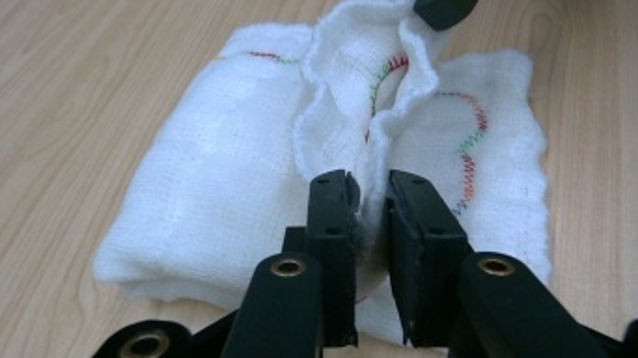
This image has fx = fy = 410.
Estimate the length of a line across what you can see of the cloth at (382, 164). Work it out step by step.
Actual size ≈ 14.5 cm
Edges: (165, 126), (544, 193)
Apparent size = √((544 - 165)² + (193 - 126)²) = 385 px
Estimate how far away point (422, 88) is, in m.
0.107
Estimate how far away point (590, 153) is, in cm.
16.7
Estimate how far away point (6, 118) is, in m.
0.225
